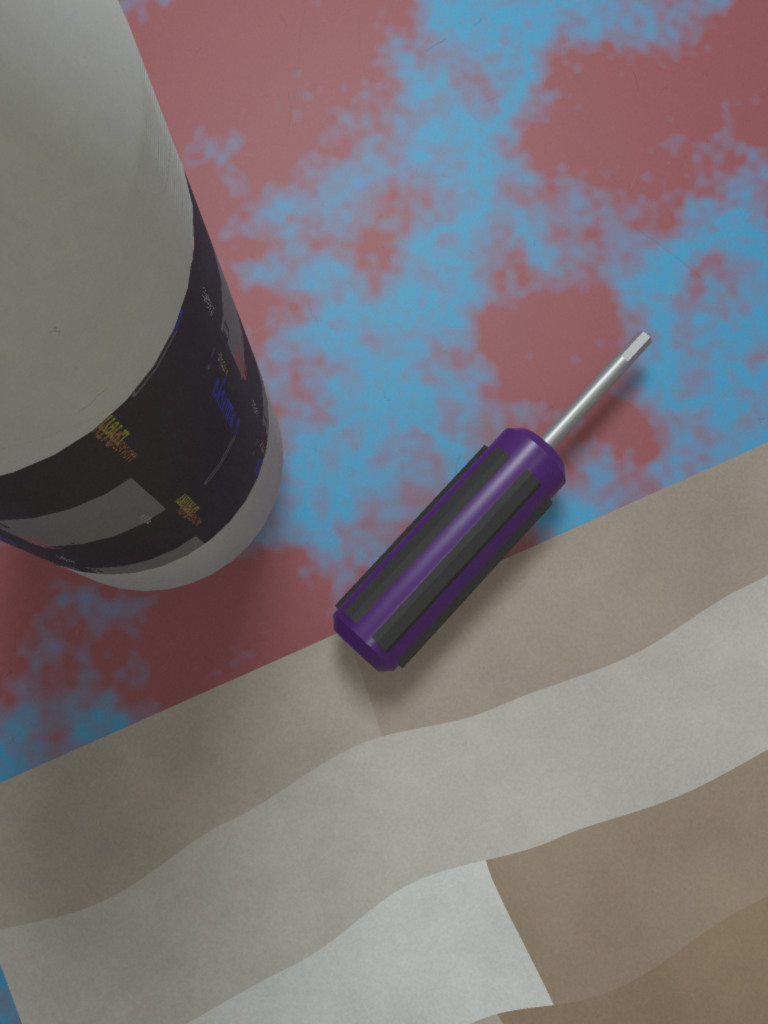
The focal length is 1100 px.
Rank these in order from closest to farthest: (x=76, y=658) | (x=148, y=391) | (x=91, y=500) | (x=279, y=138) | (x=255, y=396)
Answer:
(x=148, y=391) → (x=91, y=500) → (x=255, y=396) → (x=76, y=658) → (x=279, y=138)

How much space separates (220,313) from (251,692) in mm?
139

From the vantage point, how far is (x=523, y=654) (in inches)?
12.07

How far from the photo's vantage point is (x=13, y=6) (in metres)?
0.113

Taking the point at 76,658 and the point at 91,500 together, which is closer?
the point at 91,500

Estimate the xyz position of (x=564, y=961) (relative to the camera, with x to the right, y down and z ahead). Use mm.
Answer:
(48, 119, 293)

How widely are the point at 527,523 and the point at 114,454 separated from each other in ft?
0.475

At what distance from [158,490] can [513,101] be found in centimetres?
19.3

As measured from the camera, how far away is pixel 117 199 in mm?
130

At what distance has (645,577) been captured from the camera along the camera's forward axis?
1.018 feet

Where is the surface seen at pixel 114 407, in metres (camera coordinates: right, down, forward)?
(-0.040, -0.015, 0.163)

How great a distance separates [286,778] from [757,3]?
0.897 ft

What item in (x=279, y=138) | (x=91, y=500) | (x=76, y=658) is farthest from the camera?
(x=279, y=138)

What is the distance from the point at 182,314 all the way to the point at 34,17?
57mm

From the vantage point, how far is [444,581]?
28.7 cm

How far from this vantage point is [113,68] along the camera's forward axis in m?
0.129

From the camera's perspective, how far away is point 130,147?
0.131 metres

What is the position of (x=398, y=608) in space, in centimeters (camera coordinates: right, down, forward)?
(0.4, 2.5, 28.6)

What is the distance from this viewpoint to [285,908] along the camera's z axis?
0.295 metres

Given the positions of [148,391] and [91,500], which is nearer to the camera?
[148,391]

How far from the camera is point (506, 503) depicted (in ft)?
0.950

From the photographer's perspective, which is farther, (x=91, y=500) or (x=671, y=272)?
(x=671, y=272)
